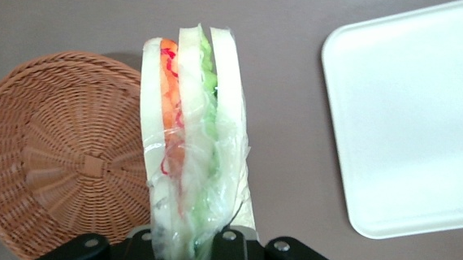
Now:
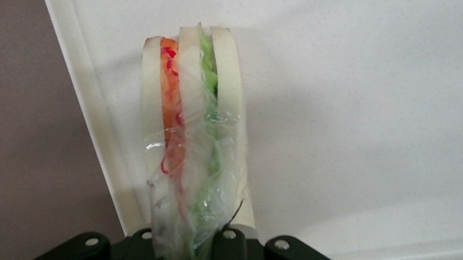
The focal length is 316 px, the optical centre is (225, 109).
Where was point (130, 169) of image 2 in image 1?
[350, 157]
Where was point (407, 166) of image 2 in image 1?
out of view
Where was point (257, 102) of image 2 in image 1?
[426, 122]
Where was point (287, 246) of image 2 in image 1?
on the gripper
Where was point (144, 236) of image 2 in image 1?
on the gripper
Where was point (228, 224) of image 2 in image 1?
on the gripper
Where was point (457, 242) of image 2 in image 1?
out of view
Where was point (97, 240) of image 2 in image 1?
on the gripper
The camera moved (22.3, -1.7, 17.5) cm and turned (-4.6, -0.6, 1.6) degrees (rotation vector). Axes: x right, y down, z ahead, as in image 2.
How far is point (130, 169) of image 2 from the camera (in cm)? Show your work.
Match in image 1: (350, 157)
Lens distortion: small
With the camera's turn undone = (350, 157) rotated by (4.6, 0.6, -1.6) degrees = (354, 128)
Disparity in x = 354 - 130 = 224 px
Pixels from centre = 354 - 225 = 129 px
Depth = (focal length · move right - pixels from centre · move ahead) / disparity = (316 · 22.3 - 129 · 17.5) / 224 = (7046.8 - 2257.5) / 224 = 4789.3 / 224 = 21.4 cm
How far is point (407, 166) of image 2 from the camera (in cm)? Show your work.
Match in image 1: out of view, so can't triangulate
Estimated depth ≈ 19.7 cm
